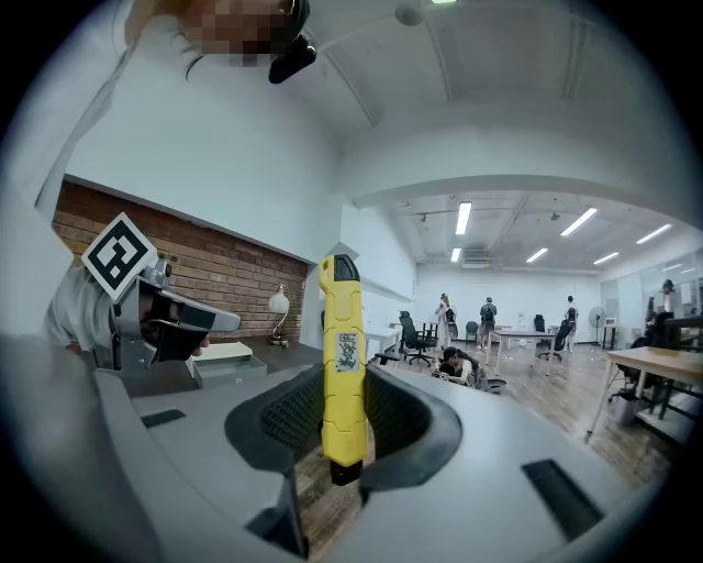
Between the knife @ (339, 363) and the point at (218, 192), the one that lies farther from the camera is the point at (218, 192).
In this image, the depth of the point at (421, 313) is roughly 550.8 centimeters.
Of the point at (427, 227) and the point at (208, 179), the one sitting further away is the point at (427, 227).
